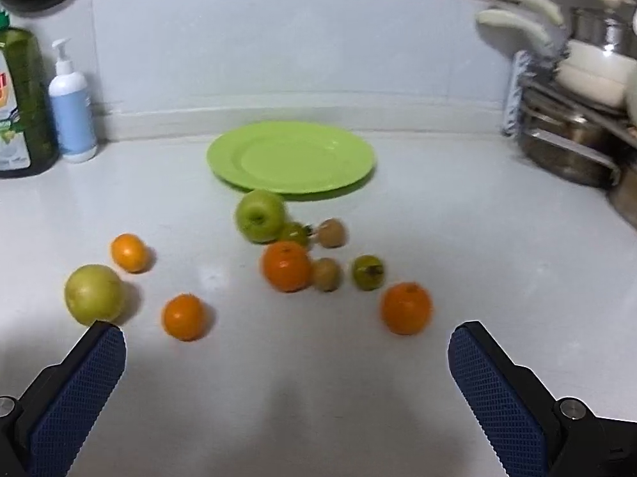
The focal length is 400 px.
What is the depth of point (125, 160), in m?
0.548
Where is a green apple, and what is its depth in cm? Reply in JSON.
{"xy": [259, 216], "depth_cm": 36.6}
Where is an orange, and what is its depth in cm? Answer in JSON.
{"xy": [405, 308], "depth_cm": 27.3}
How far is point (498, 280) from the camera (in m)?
0.336
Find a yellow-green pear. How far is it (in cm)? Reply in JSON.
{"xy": [94, 294], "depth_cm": 26.4}
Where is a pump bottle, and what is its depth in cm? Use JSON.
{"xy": [72, 115], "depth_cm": 50.1}
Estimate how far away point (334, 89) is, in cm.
62.3
